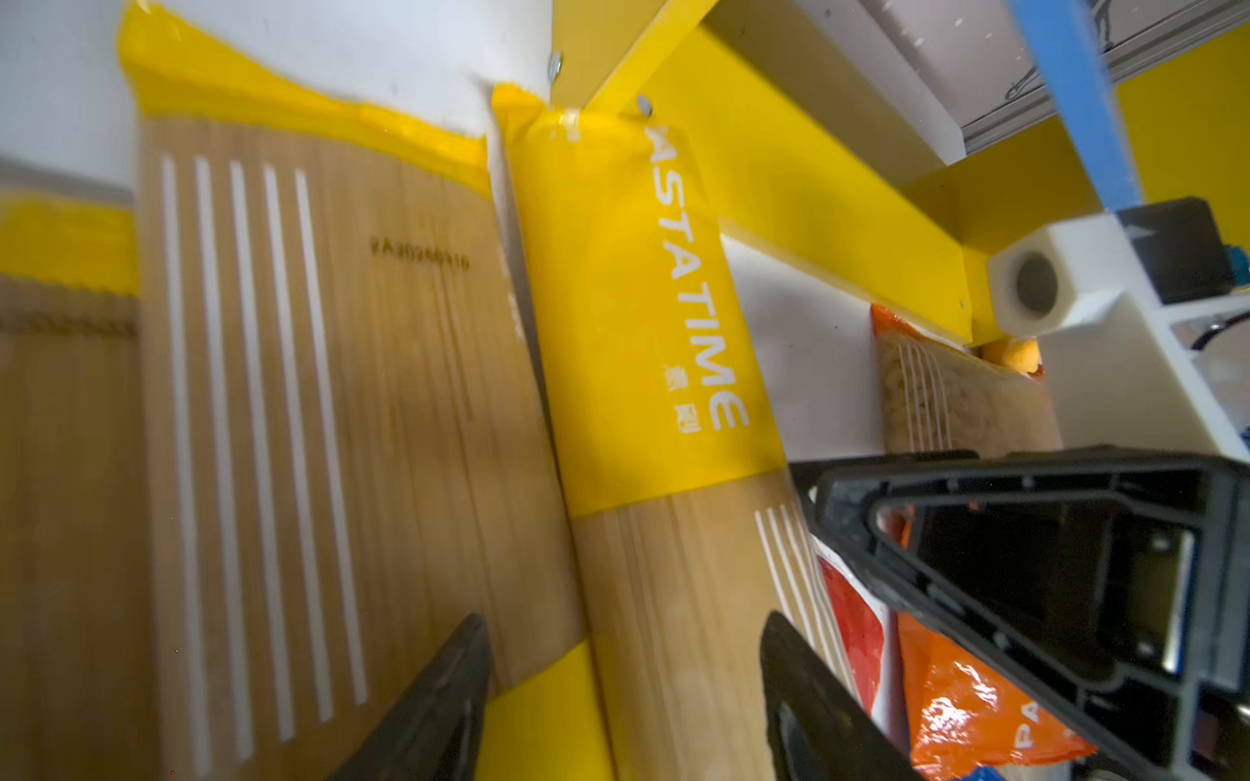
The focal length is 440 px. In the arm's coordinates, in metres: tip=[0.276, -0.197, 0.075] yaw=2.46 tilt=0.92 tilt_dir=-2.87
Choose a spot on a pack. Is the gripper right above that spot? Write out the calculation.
Pack: at (676, 643)
Going straight down, the gripper lands at: (556, 610)
Gap right in the picture ≈ 0.027 m
Gap up in the picture ≈ -0.008 m
Picture right, in the arm's axes = (cos(yaw), sin(yaw)) = (cos(2.46), sin(2.46)) = (-0.777, 0.630)
Picture up, in the arm's axes = (-sin(yaw), cos(yaw)) = (-0.630, -0.777)
Move = gap right × picture right + gap up × picture up = 0.027 × (-0.777, 0.630) + (-0.008) × (-0.630, -0.777) = (-0.016, 0.023) m
Goal = tip + move = (0.276, -0.197) + (-0.016, 0.023) = (0.260, -0.174) m
Distance to move = √((-0.016)² + 0.023²) = 0.028 m
Lined up (within 0.02 m)? 0.028 ≥ 0.02, so no
